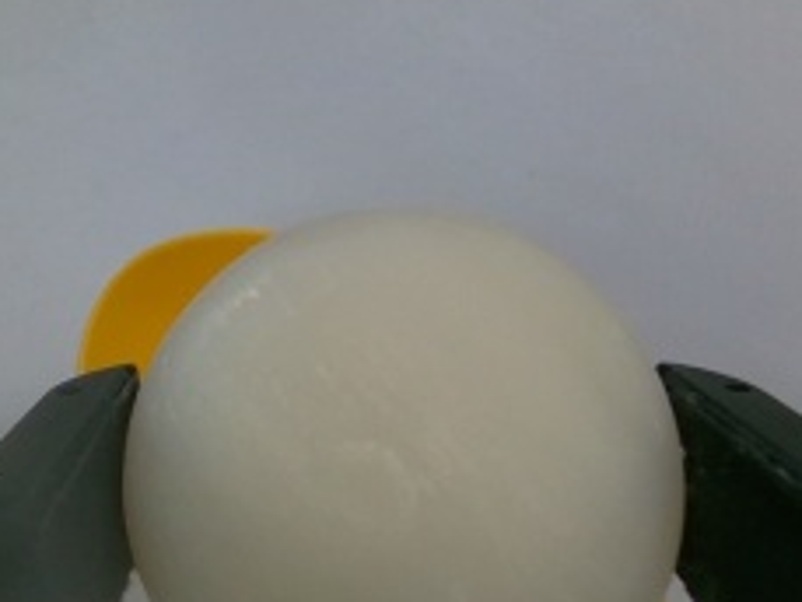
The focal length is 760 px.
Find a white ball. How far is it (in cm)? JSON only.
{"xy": [404, 481], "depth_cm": 7.5}
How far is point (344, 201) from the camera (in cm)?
22.4
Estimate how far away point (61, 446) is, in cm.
7.7
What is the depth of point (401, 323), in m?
0.079
